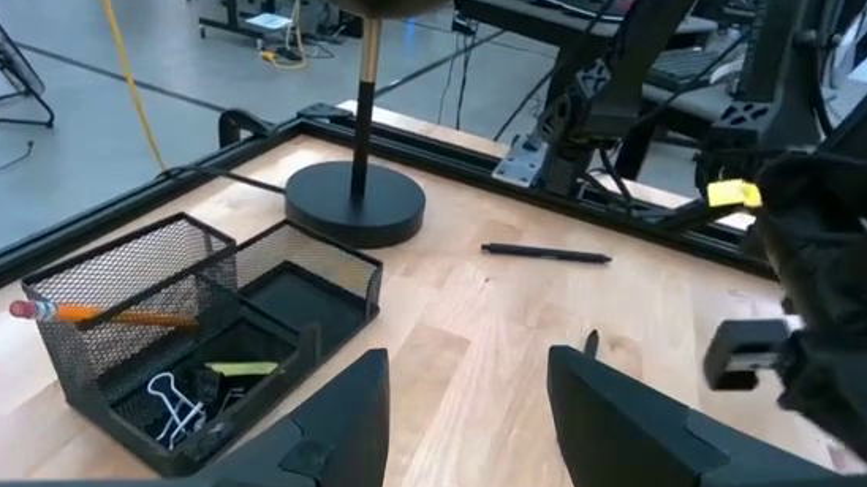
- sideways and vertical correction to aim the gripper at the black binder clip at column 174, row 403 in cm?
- It needs 16.0 cm to the left and 12.6 cm down.
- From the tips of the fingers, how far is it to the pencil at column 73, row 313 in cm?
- It's 22.3 cm.
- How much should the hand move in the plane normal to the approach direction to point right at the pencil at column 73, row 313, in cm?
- To center the pencil at column 73, row 313 on the tool axis, the gripper moves 17.7 cm to the left and 4.6 cm down.
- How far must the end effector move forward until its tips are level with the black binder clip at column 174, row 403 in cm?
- 16.9 cm ahead.
